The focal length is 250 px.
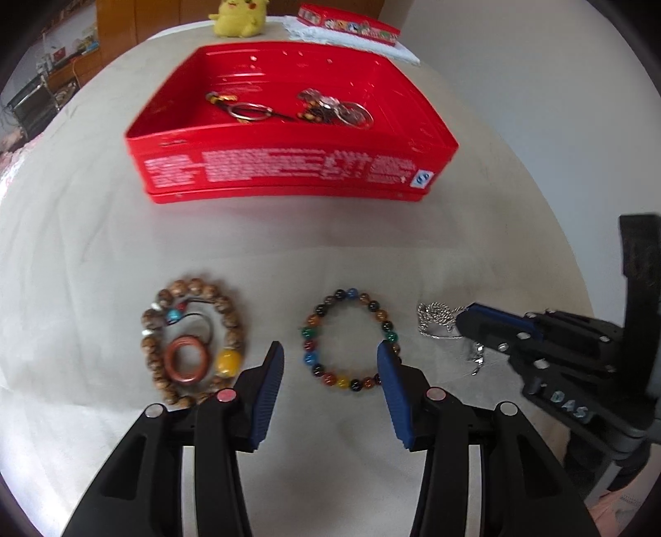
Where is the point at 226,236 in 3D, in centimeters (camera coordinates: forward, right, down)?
(16.4, -7.3, -3.1)

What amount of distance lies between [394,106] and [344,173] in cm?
16.4

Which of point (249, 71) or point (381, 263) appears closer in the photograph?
point (381, 263)

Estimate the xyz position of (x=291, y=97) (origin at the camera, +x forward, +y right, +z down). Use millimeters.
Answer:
(252, -49, -228)

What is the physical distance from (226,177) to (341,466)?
20.3 centimetres

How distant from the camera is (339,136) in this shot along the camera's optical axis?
0.14 m

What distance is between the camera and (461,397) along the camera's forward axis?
153 millimetres

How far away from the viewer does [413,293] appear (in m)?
0.18

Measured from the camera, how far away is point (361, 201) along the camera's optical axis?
0.660ft

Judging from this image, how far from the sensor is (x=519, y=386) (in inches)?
6.52

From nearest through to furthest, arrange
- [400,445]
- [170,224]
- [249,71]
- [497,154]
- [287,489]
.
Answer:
[287,489]
[400,445]
[170,224]
[249,71]
[497,154]

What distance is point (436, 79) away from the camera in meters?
0.45

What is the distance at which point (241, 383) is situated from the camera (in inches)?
3.31

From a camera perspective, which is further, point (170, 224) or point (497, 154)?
point (497, 154)

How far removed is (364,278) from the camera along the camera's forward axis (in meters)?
0.17

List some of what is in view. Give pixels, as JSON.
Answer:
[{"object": "multicoloured bead bracelet", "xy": [351, 340]}]

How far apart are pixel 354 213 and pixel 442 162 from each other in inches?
3.32

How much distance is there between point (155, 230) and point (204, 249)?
0.05 metres
